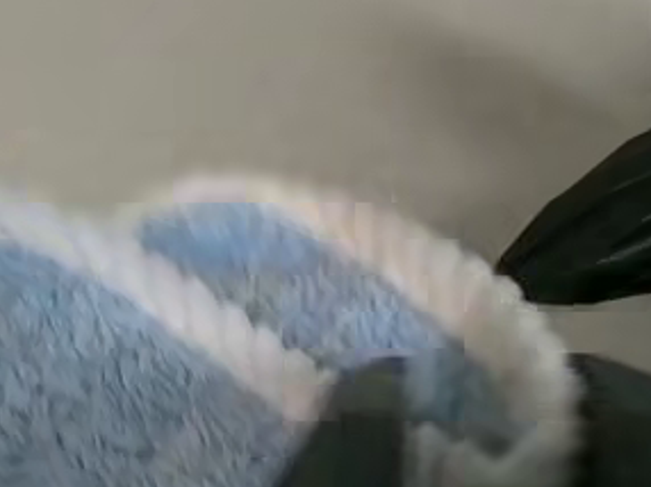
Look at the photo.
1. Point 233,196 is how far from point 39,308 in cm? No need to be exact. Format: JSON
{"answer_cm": 3}
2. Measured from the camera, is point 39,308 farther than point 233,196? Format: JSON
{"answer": false}
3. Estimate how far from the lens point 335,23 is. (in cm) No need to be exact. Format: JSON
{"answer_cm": 28}
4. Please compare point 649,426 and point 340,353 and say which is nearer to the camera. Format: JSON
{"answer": "point 649,426"}
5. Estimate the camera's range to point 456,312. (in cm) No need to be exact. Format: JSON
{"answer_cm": 11}
